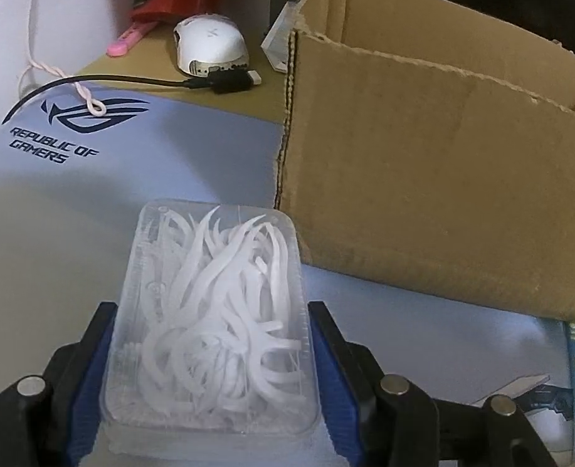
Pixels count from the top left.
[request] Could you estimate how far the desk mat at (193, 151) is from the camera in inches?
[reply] Roughly 9.1 inches.
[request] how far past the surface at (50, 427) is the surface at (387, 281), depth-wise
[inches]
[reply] Roughly 4.4 inches.
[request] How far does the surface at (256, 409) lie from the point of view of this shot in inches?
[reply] Roughly 3.5 inches.
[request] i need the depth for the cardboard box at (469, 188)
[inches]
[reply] Roughly 4.9 inches.
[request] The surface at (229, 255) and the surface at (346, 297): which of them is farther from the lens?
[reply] The surface at (346, 297).
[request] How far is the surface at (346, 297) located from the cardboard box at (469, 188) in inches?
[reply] Roughly 3.0 inches.
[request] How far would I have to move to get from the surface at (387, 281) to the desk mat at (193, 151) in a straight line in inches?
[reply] Roughly 5.5 inches.
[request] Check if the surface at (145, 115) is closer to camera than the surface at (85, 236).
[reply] No.
